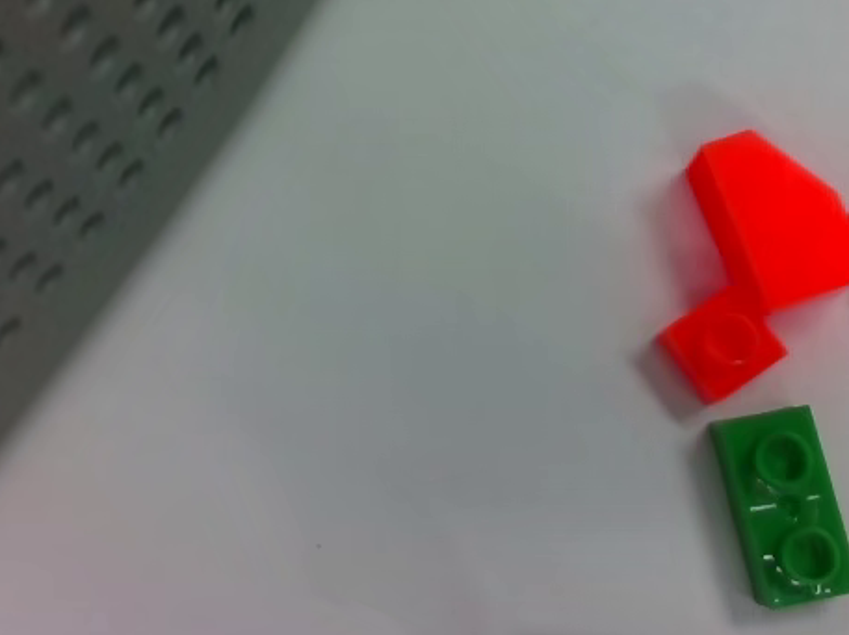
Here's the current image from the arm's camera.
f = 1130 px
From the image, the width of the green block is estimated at 1.7 centimetres.
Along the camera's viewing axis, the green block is 19.1 centimetres out.
